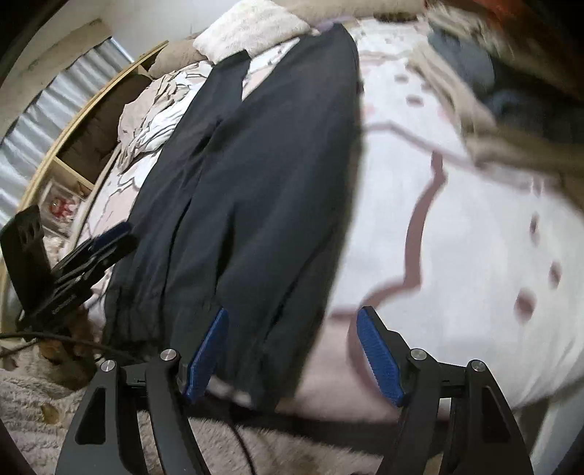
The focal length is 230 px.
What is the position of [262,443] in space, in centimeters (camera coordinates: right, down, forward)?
(-2.4, 15.5, 13.0)

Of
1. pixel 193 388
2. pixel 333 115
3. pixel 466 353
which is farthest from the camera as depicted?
pixel 333 115

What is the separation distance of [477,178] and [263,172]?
22.0 cm

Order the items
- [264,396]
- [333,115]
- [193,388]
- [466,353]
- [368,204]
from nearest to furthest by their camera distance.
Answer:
[193,388], [466,353], [264,396], [368,204], [333,115]

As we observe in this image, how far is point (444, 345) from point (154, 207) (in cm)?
40.0

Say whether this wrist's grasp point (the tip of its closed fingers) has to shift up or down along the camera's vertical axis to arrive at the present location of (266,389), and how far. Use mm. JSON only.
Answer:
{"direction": "down", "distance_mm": 68}

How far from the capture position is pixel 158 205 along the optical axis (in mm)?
308

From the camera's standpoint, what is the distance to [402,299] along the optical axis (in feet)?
0.460

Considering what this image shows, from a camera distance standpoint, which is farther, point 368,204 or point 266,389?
point 368,204

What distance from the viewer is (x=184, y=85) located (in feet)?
1.960

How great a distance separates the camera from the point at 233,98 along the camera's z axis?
1.350 feet

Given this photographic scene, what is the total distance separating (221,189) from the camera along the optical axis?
0.256 m

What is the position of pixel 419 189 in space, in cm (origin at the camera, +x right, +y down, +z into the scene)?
(10.8, -5.1, 16.4)

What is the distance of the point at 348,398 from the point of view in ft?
0.408

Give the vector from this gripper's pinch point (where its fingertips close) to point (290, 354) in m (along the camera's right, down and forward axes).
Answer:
(-0.002, 0.038, 0.020)

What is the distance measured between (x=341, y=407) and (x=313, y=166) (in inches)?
7.99

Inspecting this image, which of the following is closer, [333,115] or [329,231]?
[329,231]

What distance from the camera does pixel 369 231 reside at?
0.563 feet

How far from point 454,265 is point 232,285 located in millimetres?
176

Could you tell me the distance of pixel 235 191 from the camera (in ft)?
0.799

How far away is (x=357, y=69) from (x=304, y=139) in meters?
0.211

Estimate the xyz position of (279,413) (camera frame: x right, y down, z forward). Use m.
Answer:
(-0.009, 0.123, 0.137)

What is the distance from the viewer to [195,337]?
0.264ft

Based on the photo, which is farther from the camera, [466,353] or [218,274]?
[218,274]

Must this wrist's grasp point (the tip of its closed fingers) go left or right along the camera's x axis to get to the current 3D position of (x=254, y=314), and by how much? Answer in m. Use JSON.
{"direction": "left", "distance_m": 0.030}

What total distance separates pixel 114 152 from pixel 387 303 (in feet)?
3.650

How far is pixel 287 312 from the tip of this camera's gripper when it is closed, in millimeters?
35
